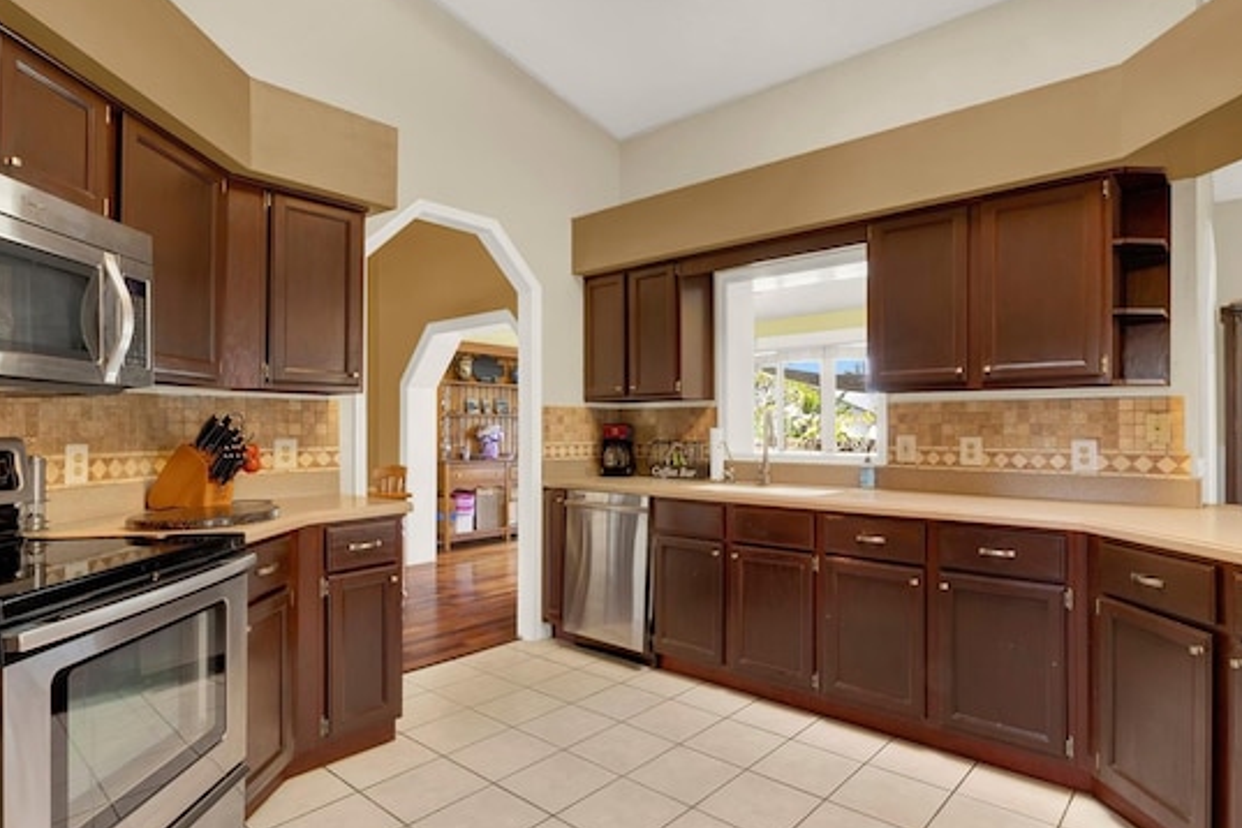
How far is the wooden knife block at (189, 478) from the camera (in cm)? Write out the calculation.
Opposite edges: (146, 491), (233, 491)
Physical size ≈ 32.1 cm
Apparent size = 233 − 146 = 87 px
Focal length ≈ 680 px
Depth = focal length × physical size / apparent size = 680 × 32.1 / 87 = 250.9 cm
